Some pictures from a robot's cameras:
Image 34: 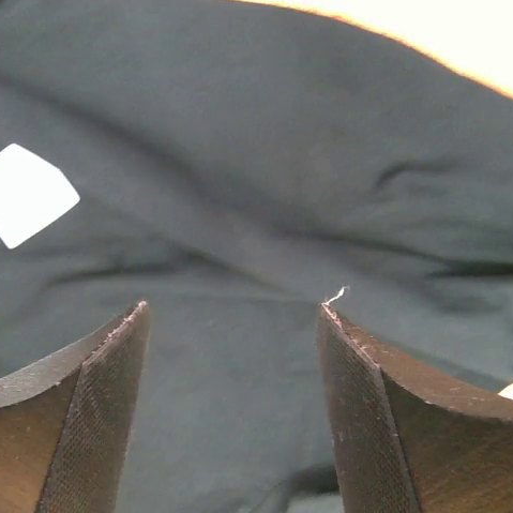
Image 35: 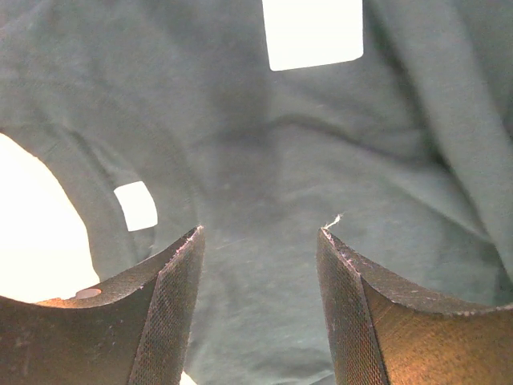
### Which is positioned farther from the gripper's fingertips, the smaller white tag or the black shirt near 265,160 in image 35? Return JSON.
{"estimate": "smaller white tag"}

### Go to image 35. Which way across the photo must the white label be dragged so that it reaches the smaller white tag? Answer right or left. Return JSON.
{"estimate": "left"}

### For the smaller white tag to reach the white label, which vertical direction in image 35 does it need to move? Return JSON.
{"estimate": "up"}

